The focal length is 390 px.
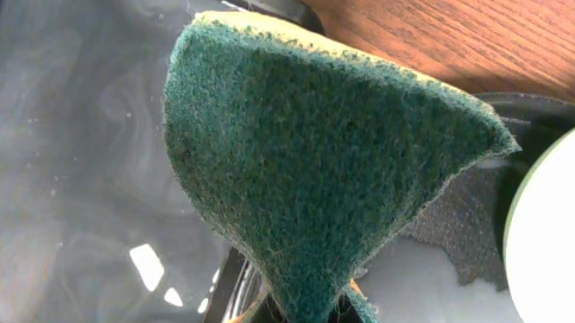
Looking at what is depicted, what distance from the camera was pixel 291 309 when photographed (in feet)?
0.256

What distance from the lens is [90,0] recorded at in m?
0.228

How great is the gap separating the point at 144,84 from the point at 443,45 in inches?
7.62

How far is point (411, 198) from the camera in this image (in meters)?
0.077

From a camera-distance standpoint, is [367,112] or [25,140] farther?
[25,140]

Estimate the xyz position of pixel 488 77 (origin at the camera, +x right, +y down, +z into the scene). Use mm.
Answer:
(139, -58, 260)

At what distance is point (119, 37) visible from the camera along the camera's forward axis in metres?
0.232

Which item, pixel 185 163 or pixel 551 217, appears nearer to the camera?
pixel 185 163

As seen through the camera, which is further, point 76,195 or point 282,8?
point 76,195

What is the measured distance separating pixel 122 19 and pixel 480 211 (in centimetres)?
26.4

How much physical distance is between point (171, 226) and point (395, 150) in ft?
0.666

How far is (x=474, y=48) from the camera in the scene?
0.840ft

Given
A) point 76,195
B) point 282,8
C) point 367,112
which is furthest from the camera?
point 76,195

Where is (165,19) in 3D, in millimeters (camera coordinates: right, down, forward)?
(-72, -84, 233)

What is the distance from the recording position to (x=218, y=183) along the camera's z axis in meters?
0.079

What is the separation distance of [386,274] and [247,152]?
0.221m

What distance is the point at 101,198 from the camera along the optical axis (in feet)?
0.793

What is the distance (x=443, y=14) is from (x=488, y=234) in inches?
6.15

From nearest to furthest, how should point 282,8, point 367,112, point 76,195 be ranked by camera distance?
point 367,112 < point 282,8 < point 76,195

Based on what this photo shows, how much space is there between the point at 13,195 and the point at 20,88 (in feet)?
0.209

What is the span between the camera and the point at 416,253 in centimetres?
26.6

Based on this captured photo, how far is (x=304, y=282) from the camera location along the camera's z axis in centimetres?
7.7

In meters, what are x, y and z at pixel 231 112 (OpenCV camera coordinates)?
(-0.011, -0.009, 0.075)
